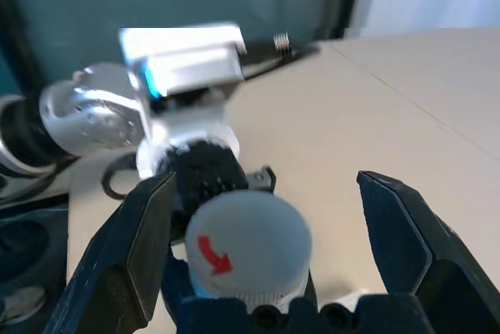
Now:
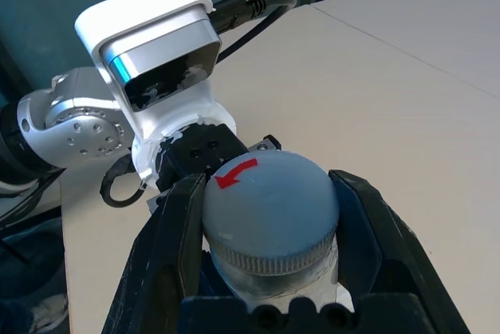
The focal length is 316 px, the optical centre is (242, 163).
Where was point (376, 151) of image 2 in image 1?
hidden
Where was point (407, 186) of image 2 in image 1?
hidden
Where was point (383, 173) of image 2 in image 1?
hidden
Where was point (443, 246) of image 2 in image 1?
hidden
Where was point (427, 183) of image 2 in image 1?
hidden
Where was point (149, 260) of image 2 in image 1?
on the gripper
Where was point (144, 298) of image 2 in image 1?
on the gripper
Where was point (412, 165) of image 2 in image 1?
hidden
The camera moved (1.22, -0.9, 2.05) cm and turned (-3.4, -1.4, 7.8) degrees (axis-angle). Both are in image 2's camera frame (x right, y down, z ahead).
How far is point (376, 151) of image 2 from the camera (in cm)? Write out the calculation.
Match in image 1: hidden, so can't triangulate
Estimated depth ≈ 37.7 cm
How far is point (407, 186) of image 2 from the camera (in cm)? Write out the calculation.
Match in image 1: hidden, so can't triangulate
Estimated depth ≈ 33.4 cm
